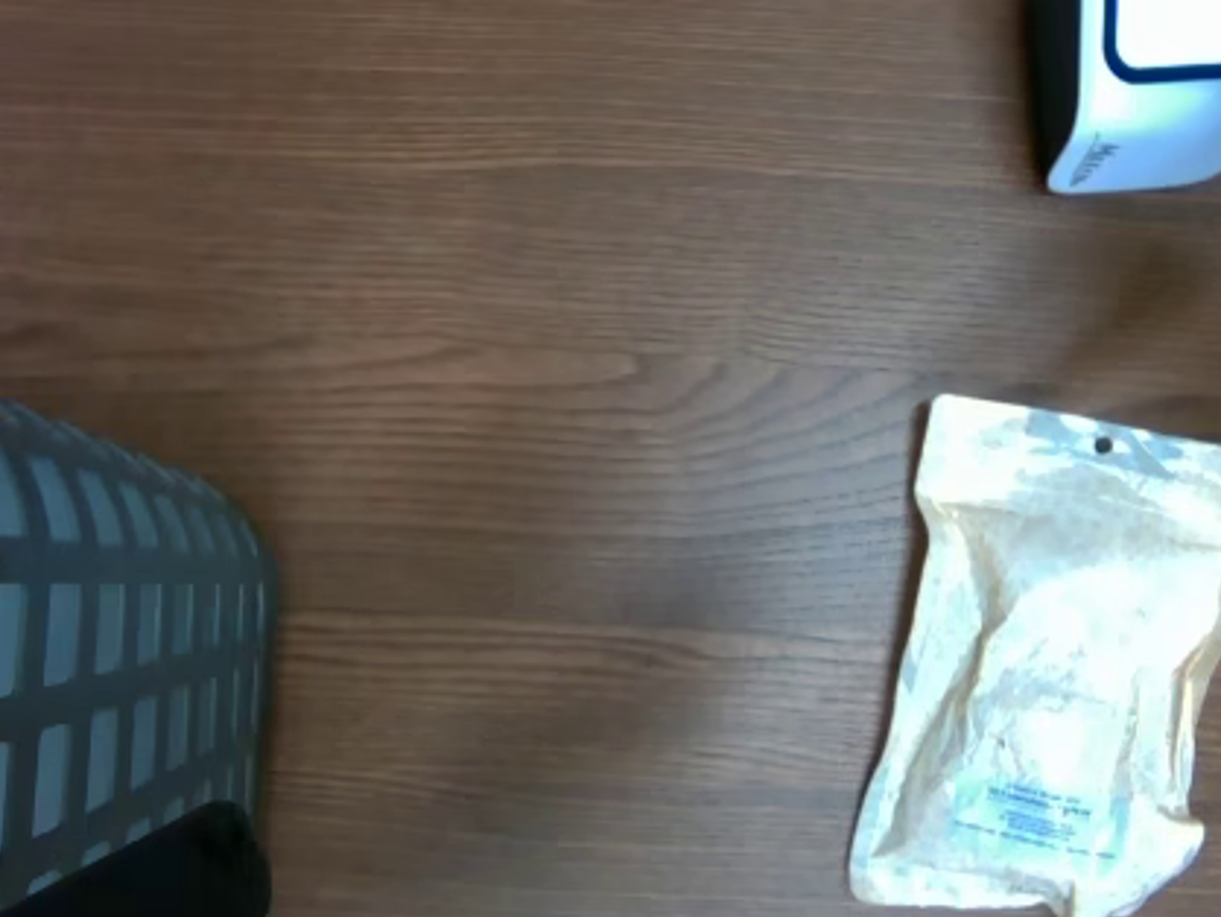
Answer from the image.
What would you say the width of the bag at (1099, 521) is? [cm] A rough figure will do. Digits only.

13

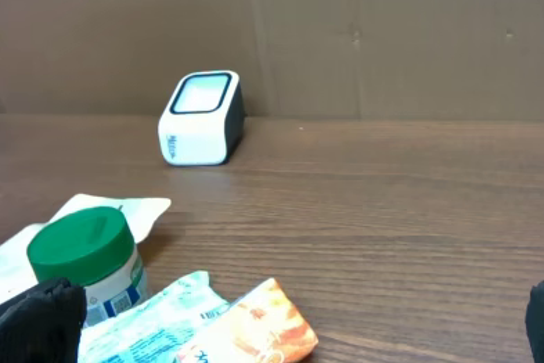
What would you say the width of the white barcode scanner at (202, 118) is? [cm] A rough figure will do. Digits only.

11

